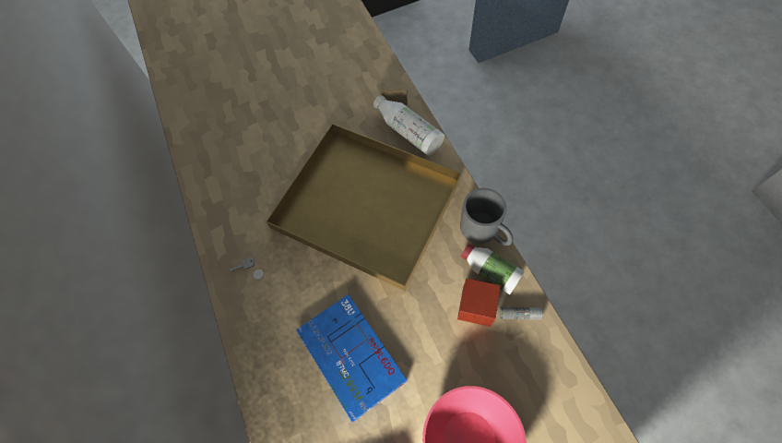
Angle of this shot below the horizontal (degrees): 64
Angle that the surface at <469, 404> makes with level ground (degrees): 52
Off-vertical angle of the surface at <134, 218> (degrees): 0
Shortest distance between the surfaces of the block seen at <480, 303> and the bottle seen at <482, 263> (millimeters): 9
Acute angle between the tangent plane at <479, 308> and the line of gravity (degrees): 90
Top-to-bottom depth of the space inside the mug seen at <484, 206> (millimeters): 81
